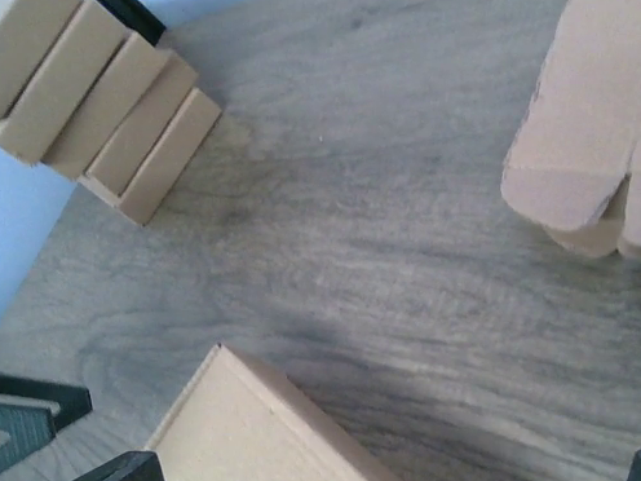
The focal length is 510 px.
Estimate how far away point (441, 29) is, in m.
0.358
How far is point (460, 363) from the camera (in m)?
0.243
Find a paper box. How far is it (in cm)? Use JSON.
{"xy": [92, 36], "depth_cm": 38.6}
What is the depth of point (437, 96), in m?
0.330
